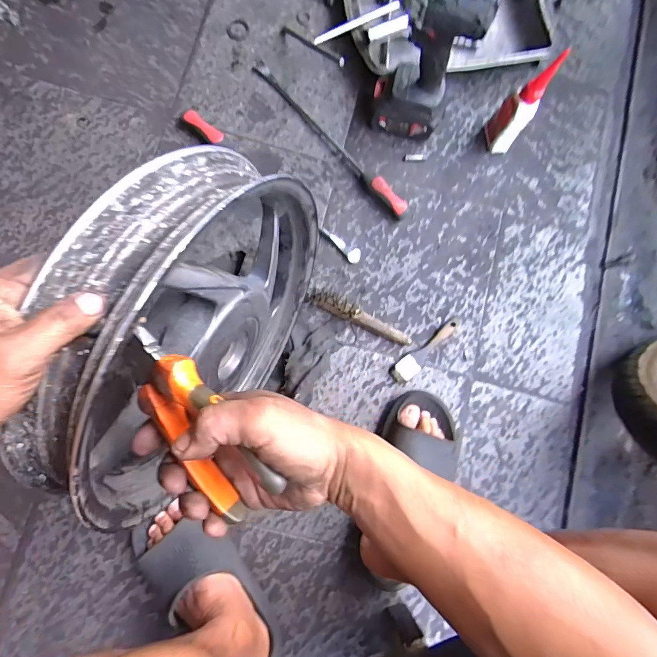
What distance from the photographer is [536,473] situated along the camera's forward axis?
2.086 ft

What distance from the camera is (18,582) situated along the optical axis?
1.786 feet

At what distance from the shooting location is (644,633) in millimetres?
221

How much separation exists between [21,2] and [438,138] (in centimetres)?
74.7

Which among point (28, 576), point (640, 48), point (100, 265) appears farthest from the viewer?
point (640, 48)

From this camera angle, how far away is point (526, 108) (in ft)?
2.014

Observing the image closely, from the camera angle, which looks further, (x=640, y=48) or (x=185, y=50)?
(x=640, y=48)

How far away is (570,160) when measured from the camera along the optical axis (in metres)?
0.720

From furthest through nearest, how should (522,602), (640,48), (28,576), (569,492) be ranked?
1. (640,48)
2. (569,492)
3. (28,576)
4. (522,602)

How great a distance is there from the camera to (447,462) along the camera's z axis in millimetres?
591

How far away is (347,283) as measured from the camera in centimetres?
65.4

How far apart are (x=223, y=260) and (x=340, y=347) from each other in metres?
0.231

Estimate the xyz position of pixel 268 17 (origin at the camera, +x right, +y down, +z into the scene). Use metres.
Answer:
(-0.106, -0.551, 0.705)

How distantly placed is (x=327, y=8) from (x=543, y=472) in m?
0.881

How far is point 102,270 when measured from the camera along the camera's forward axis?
265 mm

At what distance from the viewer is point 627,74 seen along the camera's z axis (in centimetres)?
79.4

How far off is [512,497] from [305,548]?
0.330 metres

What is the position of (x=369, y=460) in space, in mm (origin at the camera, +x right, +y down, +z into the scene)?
(26, 86, 258)

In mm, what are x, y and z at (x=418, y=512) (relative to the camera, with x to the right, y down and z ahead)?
(56, 116, 250)

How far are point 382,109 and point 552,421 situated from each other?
1.902 feet

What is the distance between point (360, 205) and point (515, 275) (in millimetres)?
289

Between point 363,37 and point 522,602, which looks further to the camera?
point 363,37

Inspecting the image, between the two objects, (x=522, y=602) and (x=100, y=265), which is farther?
(x=100, y=265)
